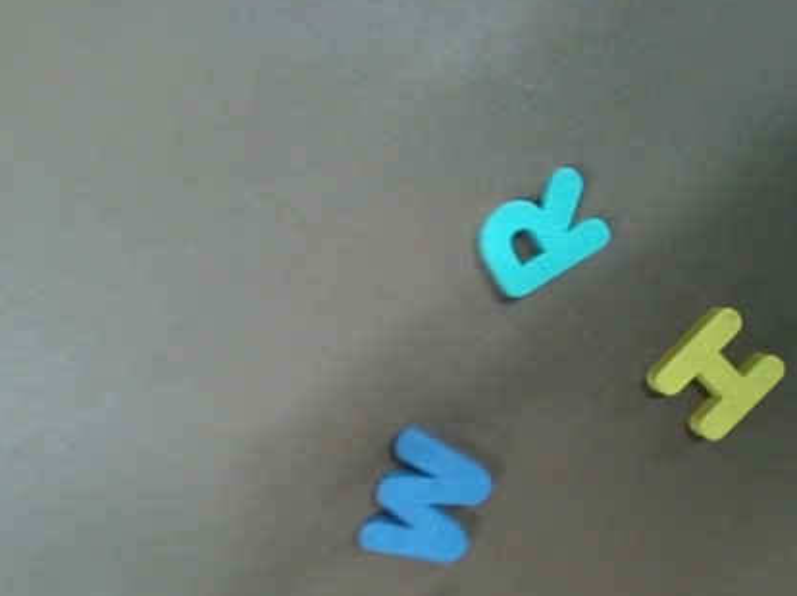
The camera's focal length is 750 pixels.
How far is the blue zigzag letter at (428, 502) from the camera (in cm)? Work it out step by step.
Physical size: about 3.5 cm
Endpoints: (407, 556), (449, 449)
Size in pixels = sqrt((449 - 407)^2 + (556 - 449)^2) = 115 px
Depth = focal length * physical size / size in pixels = 750 * 3.5 / 115 = 22.8 cm
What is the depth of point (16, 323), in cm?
21.1
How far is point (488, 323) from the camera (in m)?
0.220
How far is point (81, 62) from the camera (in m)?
0.201
